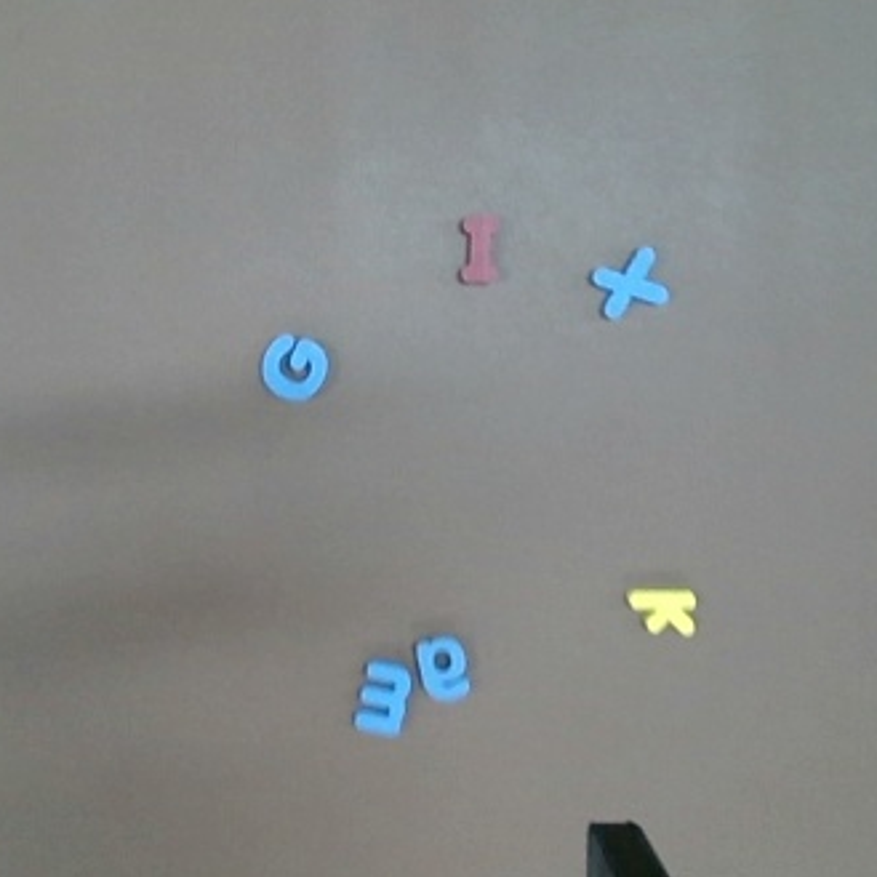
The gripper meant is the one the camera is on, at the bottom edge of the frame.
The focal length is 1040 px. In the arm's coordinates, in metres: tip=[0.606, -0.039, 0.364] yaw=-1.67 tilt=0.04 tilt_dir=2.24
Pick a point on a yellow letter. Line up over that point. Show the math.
Yellow letter: pixel (662, 606)
Spot straight below the gripper: (346, 480)
Error right in the image ≈ 0.161 m
Error up in the image ≈ -0.065 m
Image right, in the arm's axes = (cos(yaw), sin(yaw)) = (cos(-1.67), sin(-1.67)) = (-0.099, -0.995)
Image up, in the arm's axes = (-sin(yaw), cos(yaw)) = (0.995, -0.099)
Move = error right × image right + error up × image up = 0.161 × (-0.099, -0.995) + (-0.065) × (0.995, -0.099) = (-0.081, -0.154) m
Goal = tip + move = (0.606, -0.039) + (-0.081, -0.154) = (0.525, -0.193) m
Distance to move = √((-0.081)² + (-0.154)²) = 0.174 m
Lined up before moving (within 0.02 m)? 0.174 ≥ 0.02, so no
